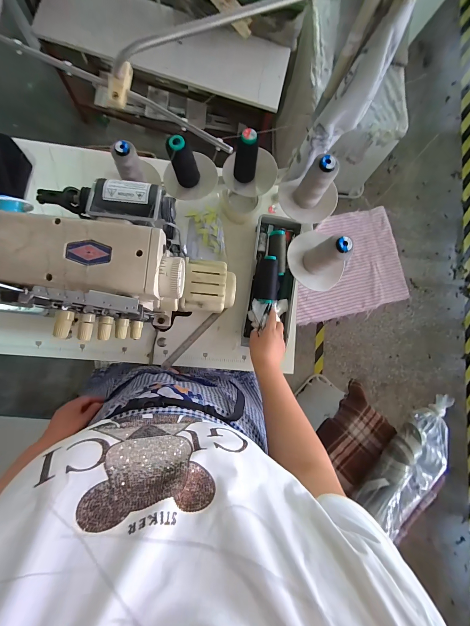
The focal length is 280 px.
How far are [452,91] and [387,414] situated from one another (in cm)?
194.2

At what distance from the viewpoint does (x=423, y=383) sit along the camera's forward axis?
5.045 ft

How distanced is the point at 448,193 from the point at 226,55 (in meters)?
1.432

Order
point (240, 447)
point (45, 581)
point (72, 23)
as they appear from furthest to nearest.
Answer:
1. point (72, 23)
2. point (240, 447)
3. point (45, 581)

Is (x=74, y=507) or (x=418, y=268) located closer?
(x=74, y=507)

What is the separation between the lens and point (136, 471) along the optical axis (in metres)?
0.246

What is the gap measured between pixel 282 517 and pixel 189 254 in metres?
0.596

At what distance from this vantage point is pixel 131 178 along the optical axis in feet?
1.913

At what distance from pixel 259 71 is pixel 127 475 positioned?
1.485 m

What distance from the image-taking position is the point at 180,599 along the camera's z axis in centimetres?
18.1

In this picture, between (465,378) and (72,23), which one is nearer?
(72,23)

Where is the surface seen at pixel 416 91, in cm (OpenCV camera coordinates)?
(115.0, -139.8, 174.9)

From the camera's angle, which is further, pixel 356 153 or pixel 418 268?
pixel 418 268

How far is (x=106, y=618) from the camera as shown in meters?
0.162

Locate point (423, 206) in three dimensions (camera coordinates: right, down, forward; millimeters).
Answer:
(1091, -620, 1604)

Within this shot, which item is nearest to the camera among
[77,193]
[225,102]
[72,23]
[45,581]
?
[45,581]

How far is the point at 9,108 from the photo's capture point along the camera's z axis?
1446mm

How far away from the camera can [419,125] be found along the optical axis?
1.747 metres

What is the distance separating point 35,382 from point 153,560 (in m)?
1.518

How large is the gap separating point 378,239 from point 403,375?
0.822 metres

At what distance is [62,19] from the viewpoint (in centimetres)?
110.2

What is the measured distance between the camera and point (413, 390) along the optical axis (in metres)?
1.518

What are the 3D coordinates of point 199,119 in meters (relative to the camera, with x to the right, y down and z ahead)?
(-0.188, -1.033, 1.476)
